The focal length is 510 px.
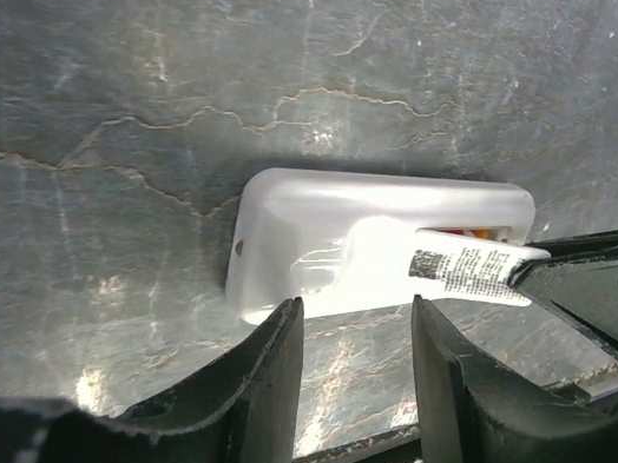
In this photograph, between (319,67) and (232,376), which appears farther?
(319,67)

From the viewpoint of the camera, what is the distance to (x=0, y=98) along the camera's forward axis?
0.112m

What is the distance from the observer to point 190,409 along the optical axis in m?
0.075

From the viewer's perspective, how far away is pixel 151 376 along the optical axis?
164 mm

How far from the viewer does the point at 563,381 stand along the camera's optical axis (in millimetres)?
380

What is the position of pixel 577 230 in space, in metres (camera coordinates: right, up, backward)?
(0.156, 0.001, -0.279)

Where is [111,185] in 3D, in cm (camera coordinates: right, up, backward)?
(-4.8, 1.1, -13.2)

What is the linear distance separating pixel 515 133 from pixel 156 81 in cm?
15.0

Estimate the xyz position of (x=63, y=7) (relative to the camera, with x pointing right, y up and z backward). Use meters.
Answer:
(-0.050, 0.046, -0.111)

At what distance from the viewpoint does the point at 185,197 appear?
0.143 m

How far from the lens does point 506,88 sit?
194 mm

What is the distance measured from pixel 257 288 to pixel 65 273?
0.049 m

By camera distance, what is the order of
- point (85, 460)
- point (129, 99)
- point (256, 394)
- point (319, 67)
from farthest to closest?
point (319, 67)
point (129, 99)
point (256, 394)
point (85, 460)

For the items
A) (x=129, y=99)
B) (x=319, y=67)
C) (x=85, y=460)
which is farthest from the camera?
(x=319, y=67)

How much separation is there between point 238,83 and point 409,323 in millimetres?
138

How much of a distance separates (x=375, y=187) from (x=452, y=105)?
50mm

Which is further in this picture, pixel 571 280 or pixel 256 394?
pixel 571 280

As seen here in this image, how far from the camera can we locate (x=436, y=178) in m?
0.194

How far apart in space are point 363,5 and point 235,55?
4.2 cm

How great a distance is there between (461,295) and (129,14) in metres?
0.135

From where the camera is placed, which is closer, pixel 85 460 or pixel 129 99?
pixel 85 460

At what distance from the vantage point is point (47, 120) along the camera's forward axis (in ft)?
0.388

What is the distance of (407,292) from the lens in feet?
0.582
